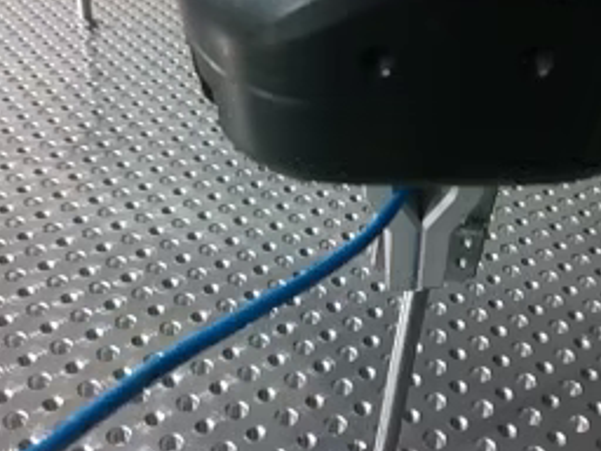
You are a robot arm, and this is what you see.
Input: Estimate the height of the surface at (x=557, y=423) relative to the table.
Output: 0.0 cm
